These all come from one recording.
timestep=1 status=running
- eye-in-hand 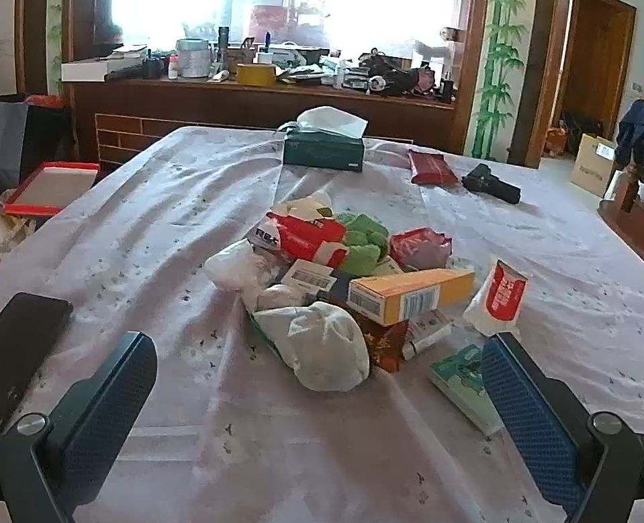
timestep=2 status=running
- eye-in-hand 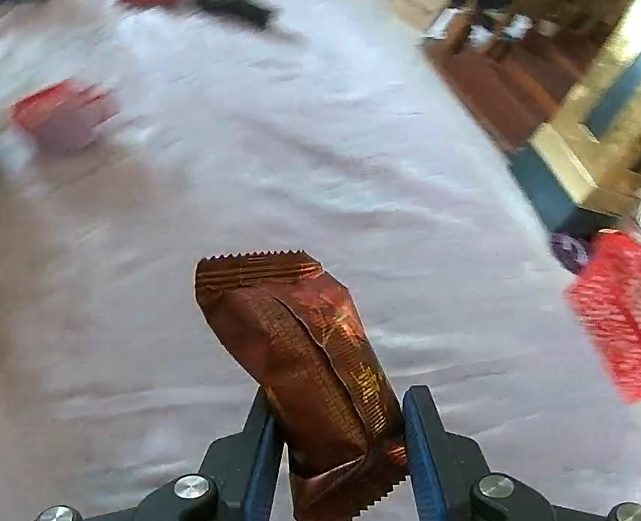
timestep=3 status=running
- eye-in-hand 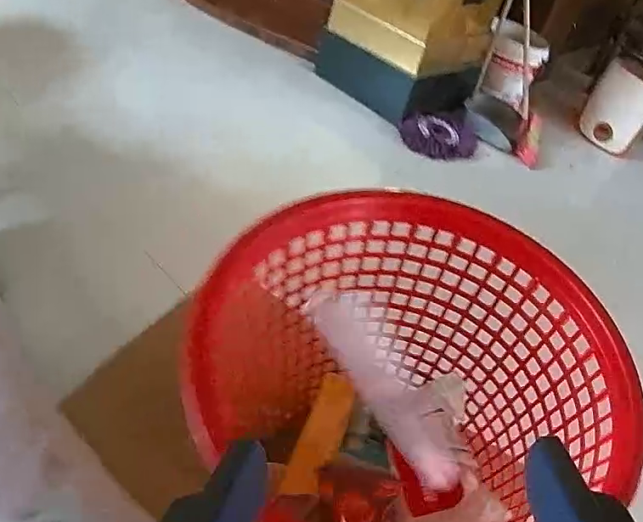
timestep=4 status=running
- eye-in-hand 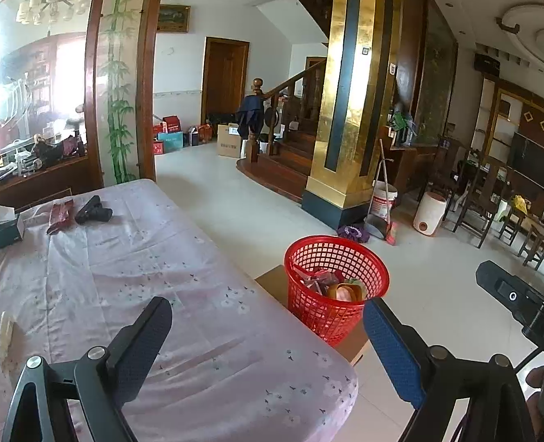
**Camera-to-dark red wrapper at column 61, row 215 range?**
20.7 inches.

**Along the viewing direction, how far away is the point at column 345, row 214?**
83.7 inches.

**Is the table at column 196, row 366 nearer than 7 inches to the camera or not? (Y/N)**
N.

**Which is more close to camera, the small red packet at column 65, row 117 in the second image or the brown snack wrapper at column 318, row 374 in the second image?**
The brown snack wrapper.

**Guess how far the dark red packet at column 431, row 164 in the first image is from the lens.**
30.2 inches.

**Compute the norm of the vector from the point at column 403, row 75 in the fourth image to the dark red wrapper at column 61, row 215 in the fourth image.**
124.2 inches.

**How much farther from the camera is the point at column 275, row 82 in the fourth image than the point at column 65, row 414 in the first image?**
197.1 inches.

